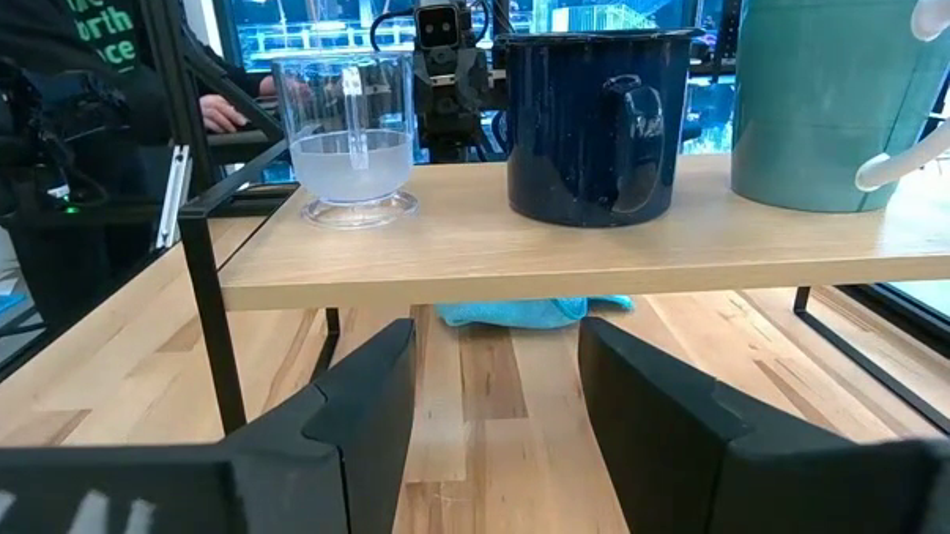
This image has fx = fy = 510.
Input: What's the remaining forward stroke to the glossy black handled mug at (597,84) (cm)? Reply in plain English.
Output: 13.5 cm or so.
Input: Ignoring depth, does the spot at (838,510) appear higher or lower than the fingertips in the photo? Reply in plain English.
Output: The spot at (838,510) is lower in the photo.
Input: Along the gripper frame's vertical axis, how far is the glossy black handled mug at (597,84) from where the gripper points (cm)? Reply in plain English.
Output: 4.6 cm up in the wrist view.
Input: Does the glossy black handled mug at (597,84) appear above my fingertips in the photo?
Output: Yep.
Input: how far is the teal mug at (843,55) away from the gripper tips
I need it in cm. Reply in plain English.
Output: Around 23.1 cm, I'd say.
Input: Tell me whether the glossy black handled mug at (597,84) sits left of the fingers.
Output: Nope
